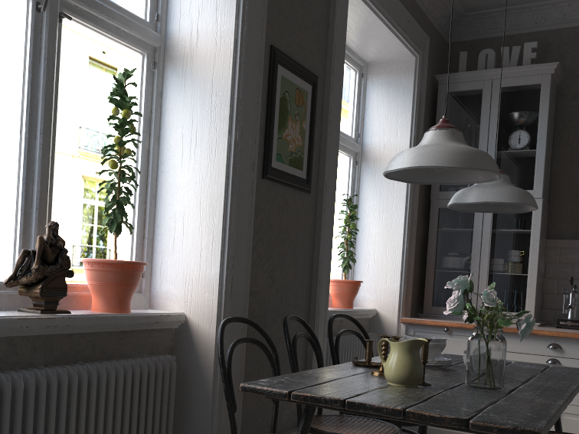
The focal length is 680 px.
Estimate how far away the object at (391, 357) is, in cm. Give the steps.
Edge pixels: (391, 336), (392, 383)
Real size ≈ 17.6 cm
Apparent size = √((392 − 391)² + (383 − 336)²) = 47 px
Depth = focal length × real size ÷ apparent size = 680 × 17.6 ÷ 47 = 254.6 cm
